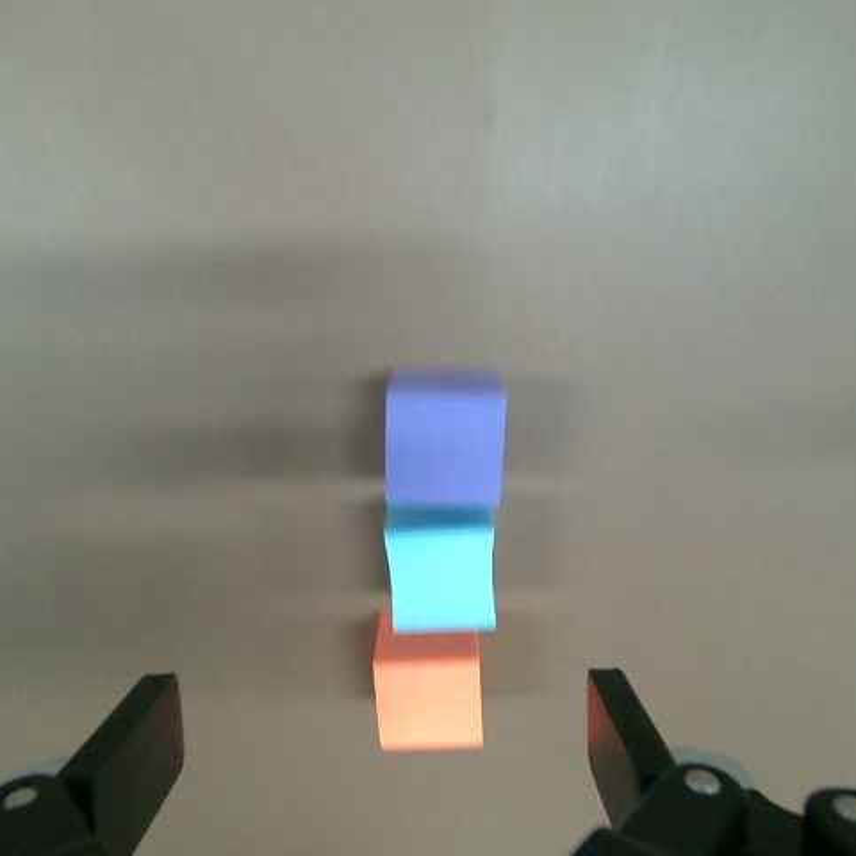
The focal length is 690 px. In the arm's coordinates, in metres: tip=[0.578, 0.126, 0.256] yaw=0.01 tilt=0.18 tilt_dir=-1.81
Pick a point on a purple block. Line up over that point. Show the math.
Purple block: pixel (446, 439)
Where the gripper would land: (422, 435)
Error right in the picture: about 0.013 m
Error up in the picture: about -0.002 m
Picture right, in the arm's axes = (cos(yaw), sin(yaw)) = (cos(0.01), sin(0.01)) = (1.000, 0.010)
Picture up, in the arm's axes = (-sin(yaw), cos(yaw)) = (-0.010, 1.000)
Move = error right * picture right + error up * picture up = 0.013 * (1.000, 0.010) + (-0.002) * (-0.010, 1.000) = (0.013, -0.002) m
Target = tip + move = (0.578, 0.126) + (0.013, -0.002) = (0.591, 0.124) m
Distance to move = sqrt(0.013^2 + (-0.002)^2) = 0.013 m
Lined up before moving (within 0.02 m)? 0.013 < 0.02, so yes
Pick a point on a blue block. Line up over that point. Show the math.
Blue block: pixel (439, 569)
Where the gripper would land: (422, 435)
Error right in the picture: about 0.008 m
Error up in the picture: about -0.077 m
Picture right, in the arm's axes = (cos(yaw), sin(yaw)) = (cos(0.01), sin(0.01)) = (1.000, 0.010)
Picture up, in the arm's axes = (-sin(yaw), cos(yaw)) = (-0.010, 1.000)
Move = error right * picture right + error up * picture up = 0.008 * (1.000, 0.010) + (-0.077) * (-0.010, 1.000) = (0.009, -0.077) m
Target = tip + move = (0.578, 0.126) + (0.009, -0.077) = (0.587, 0.049) m
Distance to move = sqrt(0.009^2 + (-0.077)^2) = 0.078 m
Lined up before moving (within 0.02 m)? 0.078 >= 0.02, so no
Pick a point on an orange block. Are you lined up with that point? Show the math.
Orange block: pixel (428, 701)
Where the gripper would land: (422, 435)
Error right in the picture: about 0.000 m
Error up in the picture: about -0.164 m
Picture right, in the arm's axes = (cos(yaw), sin(yaw)) = (cos(0.01), sin(0.01)) = (1.000, 0.010)
Picture up, in the arm's axes = (-sin(yaw), cos(yaw)) = (-0.010, 1.000)
Move = error right * picture right + error up * picture up = 0.000 * (1.000, 0.010) + (-0.164) * (-0.010, 1.000) = (0.002, -0.164) m
Target = tip + move = (0.578, 0.126) + (0.002, -0.164) = (0.580, -0.038) m
Distance to move = sqrt(0.002^2 + (-0.164)^2) = 0.164 m
Lined up (within 0.02 m)? 0.164 >= 0.02, so no
